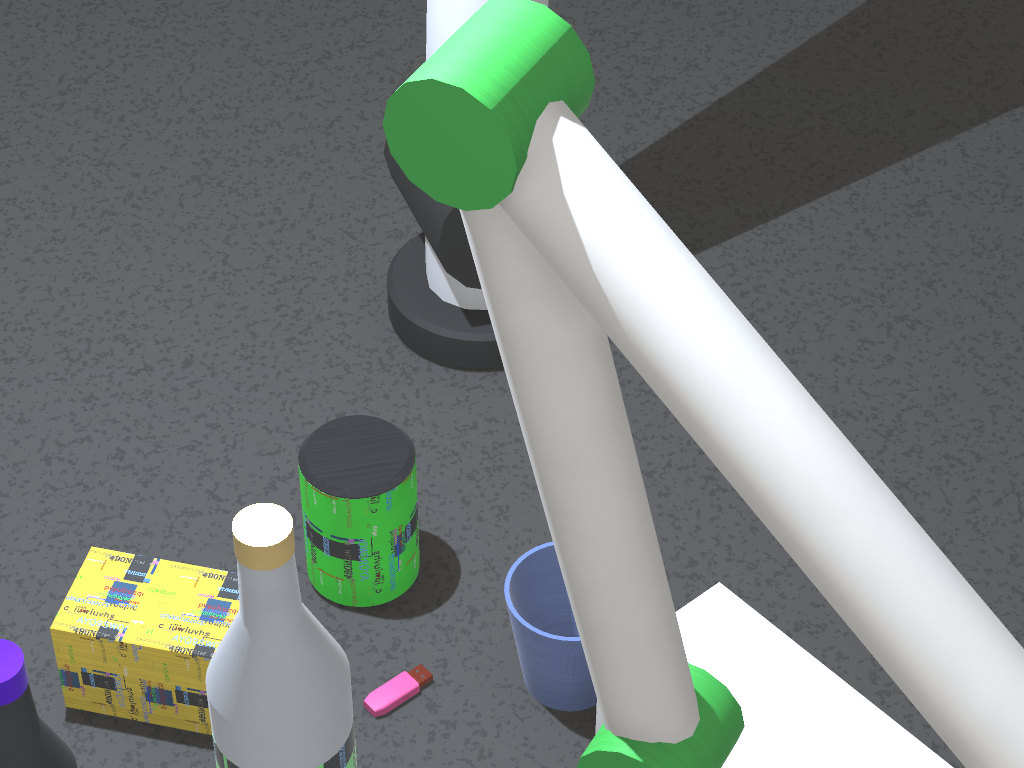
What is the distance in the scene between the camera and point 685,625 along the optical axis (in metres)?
1.366

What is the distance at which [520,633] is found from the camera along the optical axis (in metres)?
1.369

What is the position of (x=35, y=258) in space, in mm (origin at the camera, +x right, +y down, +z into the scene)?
(-365, -96, 1732)

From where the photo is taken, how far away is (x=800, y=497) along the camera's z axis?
0.888 m

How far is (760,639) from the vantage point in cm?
135.8

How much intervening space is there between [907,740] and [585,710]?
0.694ft

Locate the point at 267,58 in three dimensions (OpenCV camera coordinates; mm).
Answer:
(-208, -277, 1929)

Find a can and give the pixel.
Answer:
(360, 510)

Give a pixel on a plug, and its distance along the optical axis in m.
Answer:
(397, 691), 1.411 m

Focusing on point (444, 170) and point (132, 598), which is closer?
point (444, 170)

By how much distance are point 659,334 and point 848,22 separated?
3.727 ft

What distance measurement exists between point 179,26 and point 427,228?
50.0 cm

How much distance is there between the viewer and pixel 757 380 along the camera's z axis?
0.895 metres

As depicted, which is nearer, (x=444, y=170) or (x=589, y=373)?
(x=444, y=170)

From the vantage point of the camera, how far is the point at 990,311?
1.691 m

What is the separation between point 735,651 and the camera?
4.433 ft

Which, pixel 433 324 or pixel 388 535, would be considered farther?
pixel 433 324

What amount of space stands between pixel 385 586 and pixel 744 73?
0.664m

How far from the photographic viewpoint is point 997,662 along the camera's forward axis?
2.872ft
